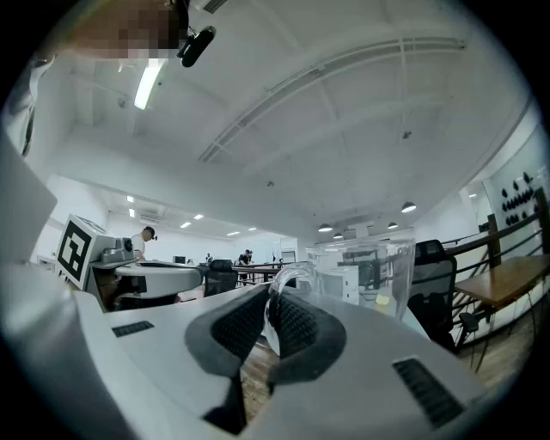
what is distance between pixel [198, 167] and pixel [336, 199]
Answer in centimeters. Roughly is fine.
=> 470 cm or so.
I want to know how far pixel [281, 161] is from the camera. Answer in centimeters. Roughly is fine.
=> About 315 cm.
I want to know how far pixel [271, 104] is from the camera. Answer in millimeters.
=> Its depth is about 1600 mm.
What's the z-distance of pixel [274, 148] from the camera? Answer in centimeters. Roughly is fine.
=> Maybe 273 cm.
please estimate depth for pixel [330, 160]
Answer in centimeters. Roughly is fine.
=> Estimated at 308 cm.
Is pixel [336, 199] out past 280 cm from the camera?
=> Yes.
